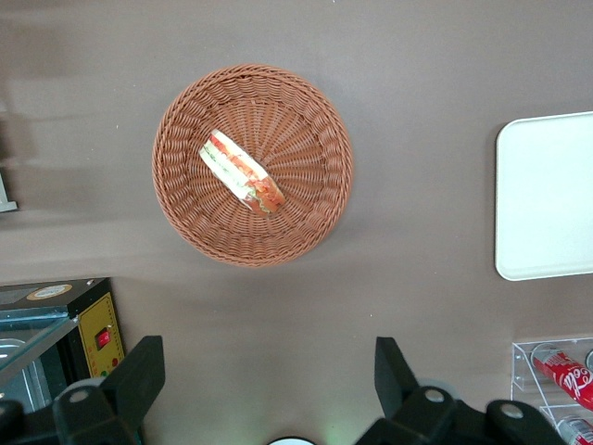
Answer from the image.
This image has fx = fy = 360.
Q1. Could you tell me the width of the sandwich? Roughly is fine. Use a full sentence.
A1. The span of the sandwich from edge to edge is 0.05 meters.

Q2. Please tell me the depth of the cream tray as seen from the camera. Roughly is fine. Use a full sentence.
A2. The distance between the lens and the cream tray is 0.58 meters.

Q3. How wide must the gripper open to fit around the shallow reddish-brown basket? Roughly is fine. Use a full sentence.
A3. In reality, the shallow reddish-brown basket is 0.29 meters wide.

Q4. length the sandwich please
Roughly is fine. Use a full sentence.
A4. In real life, the sandwich is about 0.14 meters long.

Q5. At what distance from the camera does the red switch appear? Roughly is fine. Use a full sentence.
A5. The range from the camera to the red switch is 0.58 meters.

